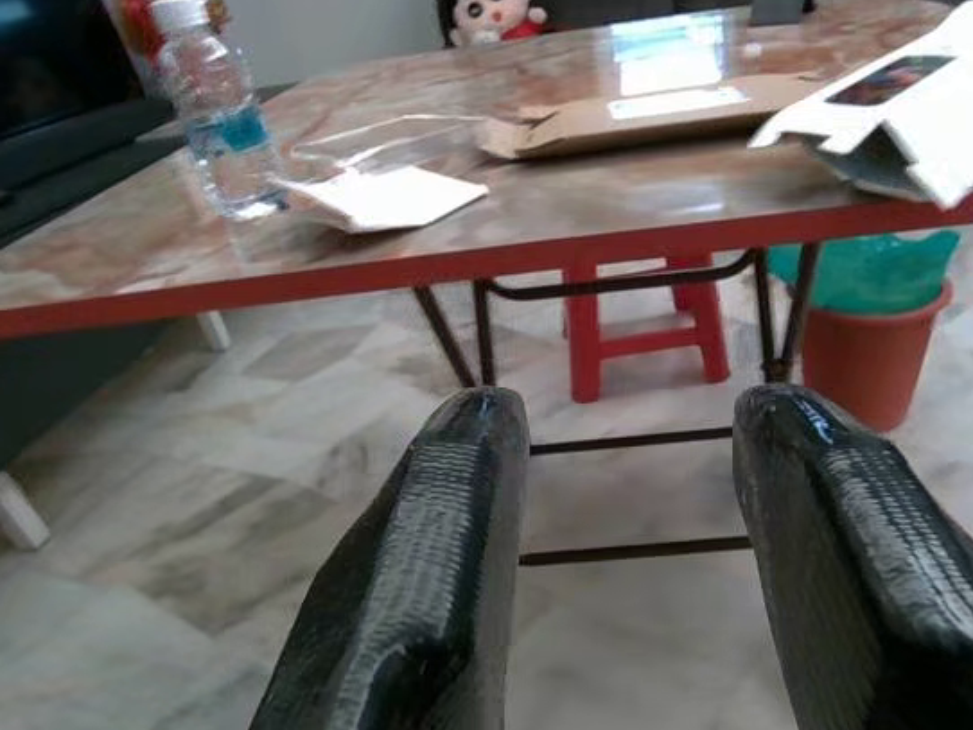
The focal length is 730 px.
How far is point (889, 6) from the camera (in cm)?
94.9
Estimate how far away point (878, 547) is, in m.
0.061
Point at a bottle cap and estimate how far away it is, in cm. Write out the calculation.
Pixel: (176, 13)
Opposite edges: (153, 19), (205, 6)
Apparent size = sqrt((205 - 153)**2 + (19 - 6)**2) = 54 px
Real size ~ 3.1 cm
Depth = focal length * real size / apparent size = 730 * 3.1 / 54 = 41.9 cm
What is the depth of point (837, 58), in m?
0.704
